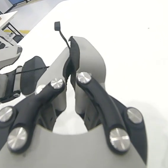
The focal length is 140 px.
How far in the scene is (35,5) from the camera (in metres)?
2.877

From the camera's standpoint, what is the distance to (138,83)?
233 millimetres

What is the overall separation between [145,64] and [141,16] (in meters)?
0.142

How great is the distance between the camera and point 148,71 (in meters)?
0.235

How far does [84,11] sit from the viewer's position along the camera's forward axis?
0.452 meters

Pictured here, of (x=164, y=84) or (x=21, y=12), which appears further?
(x=21, y=12)

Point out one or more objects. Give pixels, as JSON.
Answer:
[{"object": "zip tie", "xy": [56, 25]}]

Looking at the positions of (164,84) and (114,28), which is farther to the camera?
(114,28)

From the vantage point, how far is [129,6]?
13.50 inches

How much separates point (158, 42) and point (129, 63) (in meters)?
0.066

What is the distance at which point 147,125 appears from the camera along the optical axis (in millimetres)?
201

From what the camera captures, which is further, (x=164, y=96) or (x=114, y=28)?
(x=114, y=28)

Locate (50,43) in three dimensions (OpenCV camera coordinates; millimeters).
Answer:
(-116, -144, 446)

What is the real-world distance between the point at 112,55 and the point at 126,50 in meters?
0.029

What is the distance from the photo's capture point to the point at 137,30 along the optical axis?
0.951 feet

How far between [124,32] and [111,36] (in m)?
0.030

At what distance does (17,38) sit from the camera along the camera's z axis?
198.6 cm

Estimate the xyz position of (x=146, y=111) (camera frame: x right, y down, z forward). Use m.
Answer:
(0.087, 0.034, 0.209)
